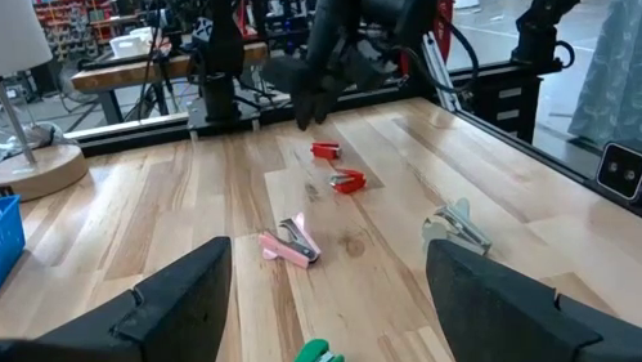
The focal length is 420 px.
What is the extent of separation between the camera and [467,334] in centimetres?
8.9

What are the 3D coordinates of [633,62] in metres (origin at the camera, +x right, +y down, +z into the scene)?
(1.295, -0.490, 1.803)

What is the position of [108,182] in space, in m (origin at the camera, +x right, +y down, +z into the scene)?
(-0.316, 0.002, 0.600)

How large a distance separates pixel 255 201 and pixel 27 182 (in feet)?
1.11

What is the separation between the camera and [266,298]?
34.1 centimetres

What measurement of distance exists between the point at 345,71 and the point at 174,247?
0.29 metres

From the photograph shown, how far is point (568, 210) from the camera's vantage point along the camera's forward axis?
1.349 ft

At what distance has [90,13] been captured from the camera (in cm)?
362.7

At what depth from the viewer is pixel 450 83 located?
0.72 meters

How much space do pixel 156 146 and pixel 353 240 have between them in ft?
1.54

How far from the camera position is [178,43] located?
65.06 inches

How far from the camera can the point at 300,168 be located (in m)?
0.57

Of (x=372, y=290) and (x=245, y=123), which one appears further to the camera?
(x=245, y=123)

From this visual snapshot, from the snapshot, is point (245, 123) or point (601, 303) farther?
point (245, 123)

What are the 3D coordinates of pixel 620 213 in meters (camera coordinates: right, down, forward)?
(0.279, 0.030, 0.400)

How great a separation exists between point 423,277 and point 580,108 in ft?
7.23

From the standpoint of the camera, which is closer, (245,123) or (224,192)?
(224,192)

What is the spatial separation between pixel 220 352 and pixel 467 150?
412 millimetres

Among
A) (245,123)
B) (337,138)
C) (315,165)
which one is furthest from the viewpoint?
(245,123)

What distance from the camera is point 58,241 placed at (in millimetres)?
459

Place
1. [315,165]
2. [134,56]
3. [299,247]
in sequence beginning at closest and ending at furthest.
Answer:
1. [299,247]
2. [315,165]
3. [134,56]

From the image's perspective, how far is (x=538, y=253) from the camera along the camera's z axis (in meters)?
0.36

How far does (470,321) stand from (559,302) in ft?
0.07
